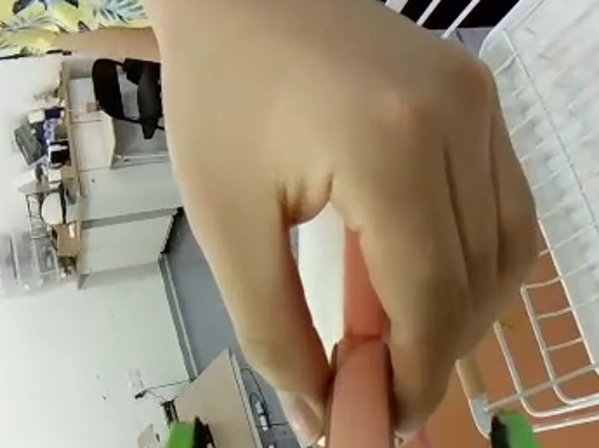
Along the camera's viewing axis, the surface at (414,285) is 153 millimeters out.
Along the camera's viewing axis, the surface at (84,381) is 4662 millimeters out.
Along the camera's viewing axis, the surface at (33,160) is 4407 millimeters out.
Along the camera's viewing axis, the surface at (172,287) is 5385 millimeters out.
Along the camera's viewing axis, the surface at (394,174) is 147 millimeters out.
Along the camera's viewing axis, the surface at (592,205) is 453 millimeters out.
